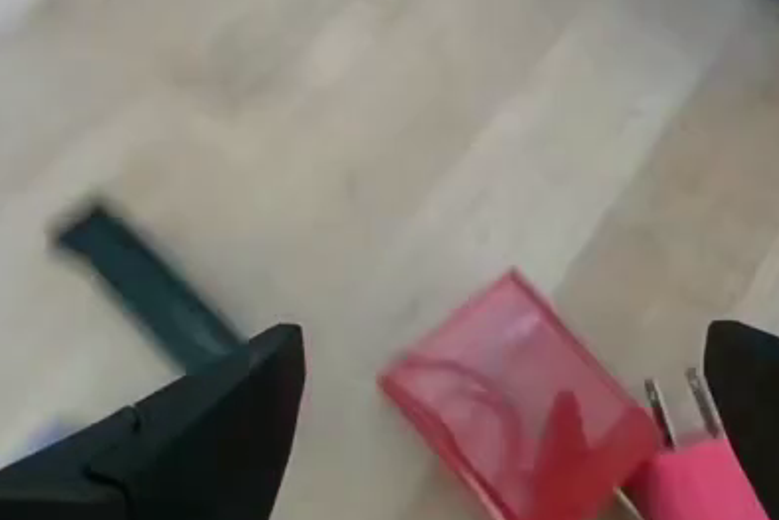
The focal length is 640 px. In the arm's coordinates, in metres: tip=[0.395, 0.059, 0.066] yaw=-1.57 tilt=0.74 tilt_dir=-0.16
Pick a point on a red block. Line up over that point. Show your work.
Red block: at (513, 414)
Spot straight below the gripper: (461, 383)
Error right in the image ≈ 0.011 m
Error up in the image ≈ -0.007 m
Image right, in the arm's axes = (cos(yaw), sin(yaw)) = (cos(-1.57), sin(-1.57)) = (0.001, -1.000)
Image up, in the arm's axes = (-sin(yaw), cos(yaw)) = (1.000, 0.001)
Move = error right · image right + error up · image up = 0.011 · (0.001, -1.000) + (-0.007) · (1.000, 0.001) = (-0.007, -0.011) m
New position = tip + move = (0.395, 0.059) + (-0.007, -0.011) = (0.388, 0.048) m
Length of the move = √((-0.007)² + (-0.011)²) = 0.013 m
Lined up already (within 0.02 m)? 0.013 < 0.02, so yes
